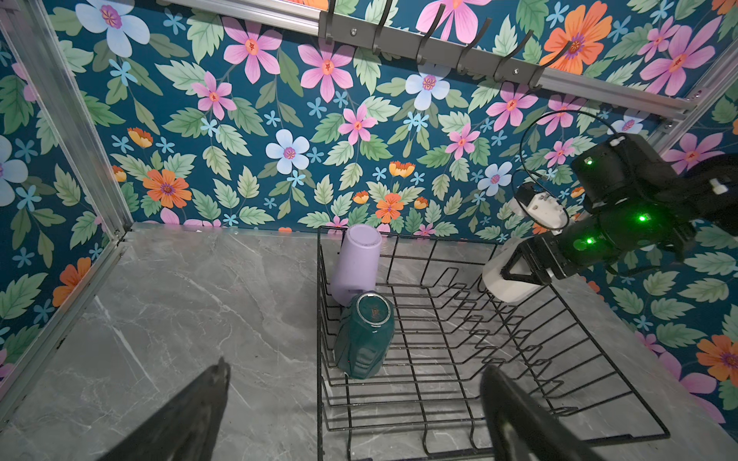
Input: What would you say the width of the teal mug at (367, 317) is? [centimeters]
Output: To fit around the teal mug at (367, 317), the fingers should spread 7.4 cm.
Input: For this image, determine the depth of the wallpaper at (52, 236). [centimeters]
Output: In camera coordinates, the wallpaper at (52, 236) has a depth of 43.3 cm.
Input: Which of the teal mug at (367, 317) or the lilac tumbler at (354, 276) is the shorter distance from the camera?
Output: When the teal mug at (367, 317) and the lilac tumbler at (354, 276) are compared by distance to the camera, the closer is the teal mug.
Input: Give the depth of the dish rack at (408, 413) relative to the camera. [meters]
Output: Relative to the camera, the dish rack at (408, 413) sits at a depth of 0.388 m.
